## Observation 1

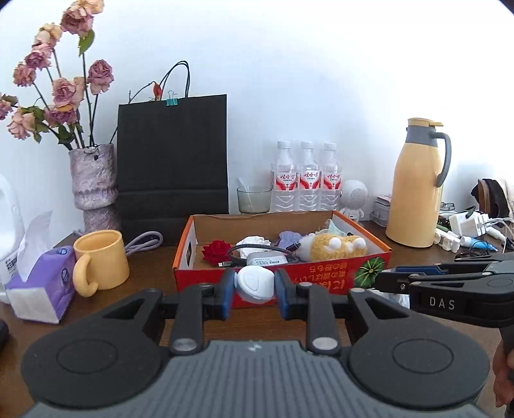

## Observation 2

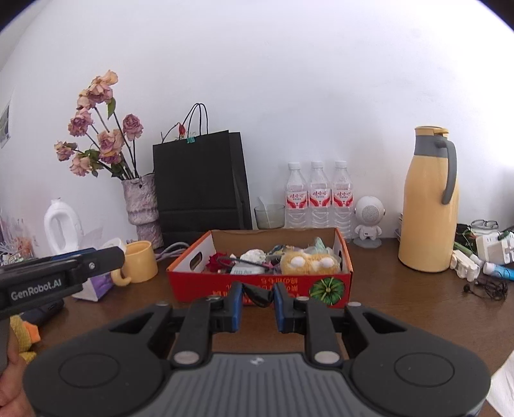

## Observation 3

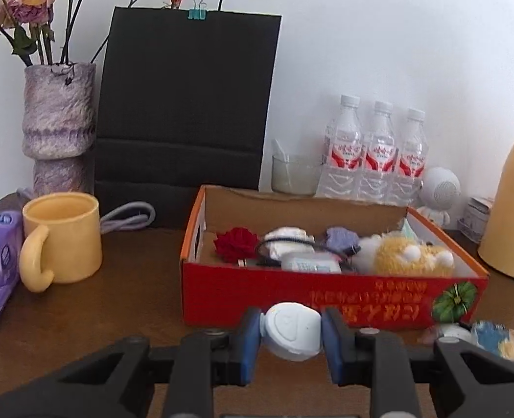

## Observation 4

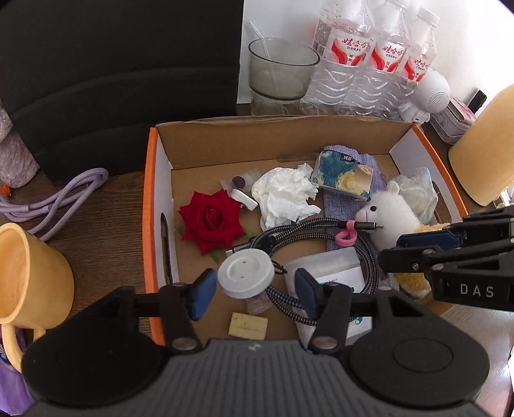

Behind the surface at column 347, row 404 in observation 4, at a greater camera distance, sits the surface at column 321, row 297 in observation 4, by 0.059 metres.
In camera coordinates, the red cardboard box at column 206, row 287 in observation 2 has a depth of 0.408 metres.
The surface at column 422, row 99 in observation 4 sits 0.291 metres from the camera.
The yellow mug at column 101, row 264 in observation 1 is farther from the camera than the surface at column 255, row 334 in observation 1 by 0.051 metres.
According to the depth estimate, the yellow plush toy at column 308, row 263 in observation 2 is 0.399 metres from the camera.
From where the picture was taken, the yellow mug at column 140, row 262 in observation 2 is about 0.511 metres away.
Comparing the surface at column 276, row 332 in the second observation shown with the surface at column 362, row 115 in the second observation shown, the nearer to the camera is the surface at column 276, row 332 in the second observation shown.
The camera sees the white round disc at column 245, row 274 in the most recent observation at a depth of 0.150 metres.
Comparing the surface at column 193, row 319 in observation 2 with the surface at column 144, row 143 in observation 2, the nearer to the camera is the surface at column 193, row 319 in observation 2.
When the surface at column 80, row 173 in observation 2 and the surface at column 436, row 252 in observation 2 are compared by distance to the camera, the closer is the surface at column 436, row 252 in observation 2.
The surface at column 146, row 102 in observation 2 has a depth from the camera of 0.670 metres.
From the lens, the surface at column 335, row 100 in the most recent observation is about 0.296 metres away.
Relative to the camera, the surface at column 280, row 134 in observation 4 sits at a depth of 0.246 metres.
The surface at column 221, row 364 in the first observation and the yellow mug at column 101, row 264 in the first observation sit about 0.365 metres from each other.
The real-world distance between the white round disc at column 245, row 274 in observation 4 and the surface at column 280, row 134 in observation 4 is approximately 0.160 metres.
